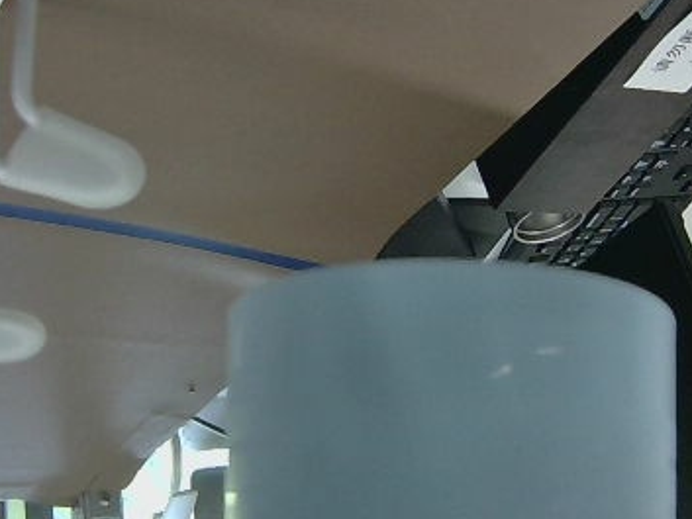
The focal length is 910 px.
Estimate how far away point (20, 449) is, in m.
0.674
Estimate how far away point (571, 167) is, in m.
0.596
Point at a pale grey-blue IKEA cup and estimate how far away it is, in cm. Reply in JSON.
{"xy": [449, 484], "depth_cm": 12.4}
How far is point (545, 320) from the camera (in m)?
0.129
